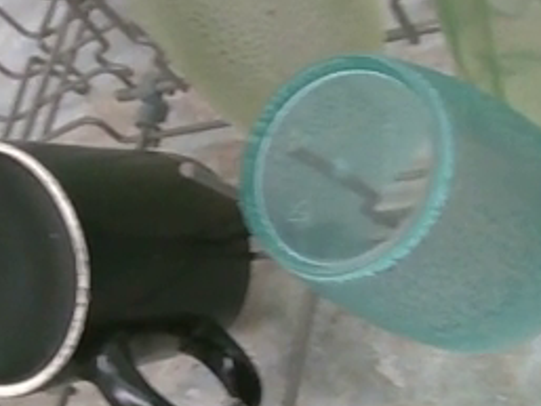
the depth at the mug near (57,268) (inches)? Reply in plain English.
In camera coordinates, the mug near (57,268) has a depth of 9.5 inches.

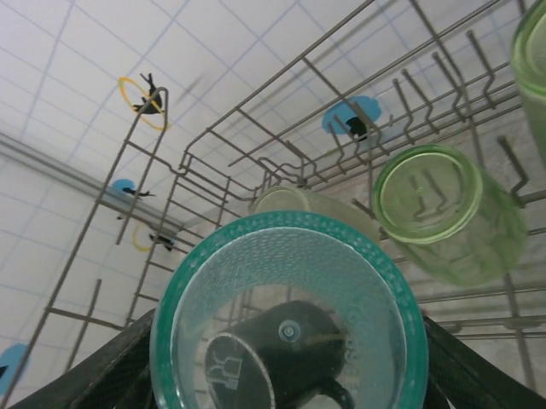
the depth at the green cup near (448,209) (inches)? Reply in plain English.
In camera coordinates, the green cup near (448,209) has a depth of 7.4 inches.

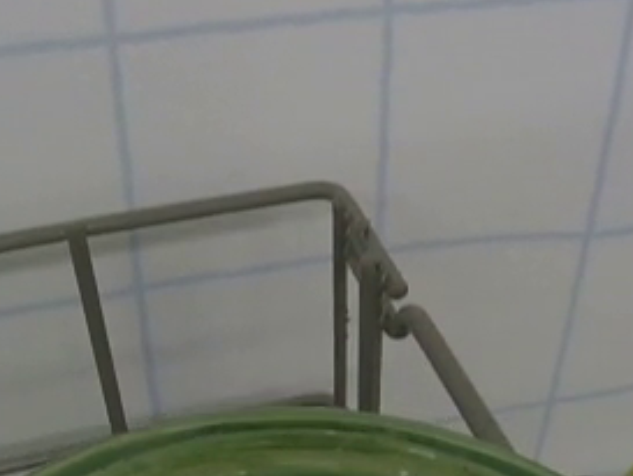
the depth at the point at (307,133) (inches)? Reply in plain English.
In camera coordinates, the point at (307,133) has a depth of 10.2 inches.

